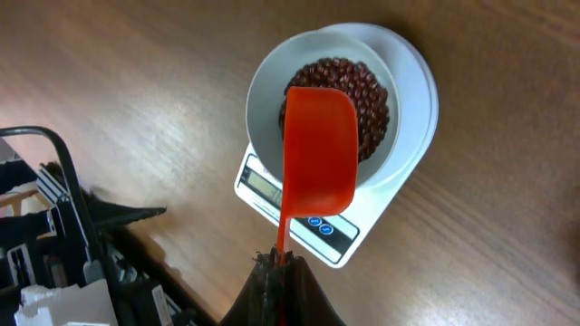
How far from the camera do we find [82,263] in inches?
7.25

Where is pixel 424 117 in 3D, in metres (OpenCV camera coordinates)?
(0.106, -0.035, 0.226)

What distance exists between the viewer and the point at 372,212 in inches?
10.75

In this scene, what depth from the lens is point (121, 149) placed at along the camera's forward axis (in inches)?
18.15

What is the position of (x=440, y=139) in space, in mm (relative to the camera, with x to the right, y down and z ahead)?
(134, -21, 256)

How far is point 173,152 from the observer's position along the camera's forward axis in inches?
16.12

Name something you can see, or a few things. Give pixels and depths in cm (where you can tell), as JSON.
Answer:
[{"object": "white bowl", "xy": [271, 81], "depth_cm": 24.3}, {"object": "orange-red scoop", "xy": [316, 155]}, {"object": "white scale", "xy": [417, 86], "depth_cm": 22.3}]

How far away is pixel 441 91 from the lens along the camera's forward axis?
24.9 cm

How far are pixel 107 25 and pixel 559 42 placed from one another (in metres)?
0.518

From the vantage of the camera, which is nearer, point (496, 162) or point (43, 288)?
point (43, 288)

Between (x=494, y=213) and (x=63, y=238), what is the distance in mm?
324

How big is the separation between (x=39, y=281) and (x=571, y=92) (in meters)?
0.375

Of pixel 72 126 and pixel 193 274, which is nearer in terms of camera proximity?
pixel 193 274

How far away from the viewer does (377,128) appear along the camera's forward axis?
9.23 inches

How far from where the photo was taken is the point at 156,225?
1.498 ft

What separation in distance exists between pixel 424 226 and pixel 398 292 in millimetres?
78

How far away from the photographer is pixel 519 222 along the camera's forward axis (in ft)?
0.791

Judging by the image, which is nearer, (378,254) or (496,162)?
(496,162)
